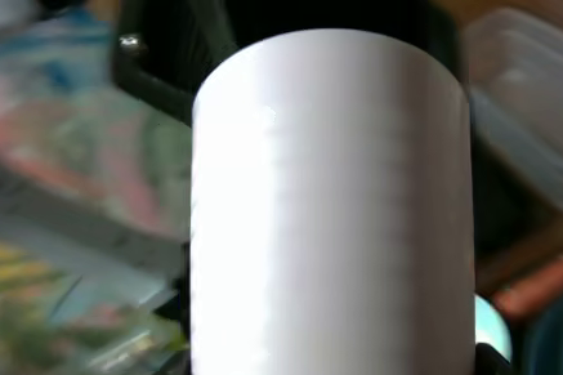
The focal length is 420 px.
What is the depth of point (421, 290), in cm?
7.7
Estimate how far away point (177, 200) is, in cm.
103.2
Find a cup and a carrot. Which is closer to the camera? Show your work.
Cup: pixel (334, 232), depth ≈ 7.3 cm
Carrot: pixel (552, 286), depth ≈ 41.1 cm
Comparison: 7.3 < 41.1
Answer: cup
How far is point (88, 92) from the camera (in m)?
0.869
